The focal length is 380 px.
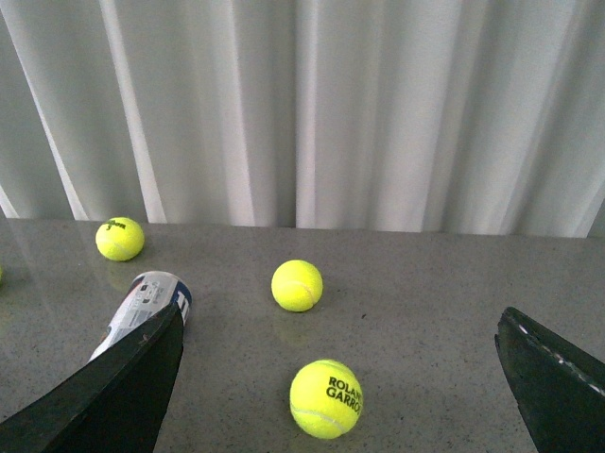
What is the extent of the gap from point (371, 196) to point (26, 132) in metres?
0.62

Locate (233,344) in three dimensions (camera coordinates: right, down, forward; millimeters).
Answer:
(-83, 137, 451)

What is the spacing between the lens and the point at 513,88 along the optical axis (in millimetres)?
571

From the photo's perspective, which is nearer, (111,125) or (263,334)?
(263,334)

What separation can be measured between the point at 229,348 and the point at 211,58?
41.8cm

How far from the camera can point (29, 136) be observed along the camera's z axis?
2.141ft

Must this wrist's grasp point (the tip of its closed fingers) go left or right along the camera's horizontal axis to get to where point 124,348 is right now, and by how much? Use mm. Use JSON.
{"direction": "left", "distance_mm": 45}

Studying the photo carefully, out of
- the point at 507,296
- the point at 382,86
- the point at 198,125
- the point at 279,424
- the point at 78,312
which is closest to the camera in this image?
the point at 279,424

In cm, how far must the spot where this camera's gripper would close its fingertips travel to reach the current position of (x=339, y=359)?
35.8

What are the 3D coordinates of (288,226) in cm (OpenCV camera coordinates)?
(-2.8, -1.0, 74.0)

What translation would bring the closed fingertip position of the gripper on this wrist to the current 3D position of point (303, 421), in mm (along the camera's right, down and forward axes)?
(-7, 141, 221)

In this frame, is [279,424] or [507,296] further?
[507,296]

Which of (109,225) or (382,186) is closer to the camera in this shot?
(109,225)

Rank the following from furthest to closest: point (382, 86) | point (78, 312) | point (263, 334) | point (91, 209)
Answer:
point (91, 209), point (382, 86), point (78, 312), point (263, 334)

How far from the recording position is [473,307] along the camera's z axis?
52.1cm

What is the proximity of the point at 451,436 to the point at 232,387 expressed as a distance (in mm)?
222

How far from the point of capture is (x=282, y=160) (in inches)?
26.30

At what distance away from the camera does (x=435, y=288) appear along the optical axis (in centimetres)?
55.7

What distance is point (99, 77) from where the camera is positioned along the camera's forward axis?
0.60m

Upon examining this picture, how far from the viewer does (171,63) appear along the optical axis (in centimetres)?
57.2

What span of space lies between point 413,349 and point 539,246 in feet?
1.23

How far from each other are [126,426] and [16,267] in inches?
26.13

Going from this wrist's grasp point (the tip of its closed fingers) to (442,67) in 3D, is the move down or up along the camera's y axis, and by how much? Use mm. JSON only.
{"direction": "up", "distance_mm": 257}

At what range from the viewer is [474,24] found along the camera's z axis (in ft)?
1.77

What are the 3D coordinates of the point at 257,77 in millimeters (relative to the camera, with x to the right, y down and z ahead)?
(-68, -231, 565)

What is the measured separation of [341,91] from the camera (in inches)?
22.81
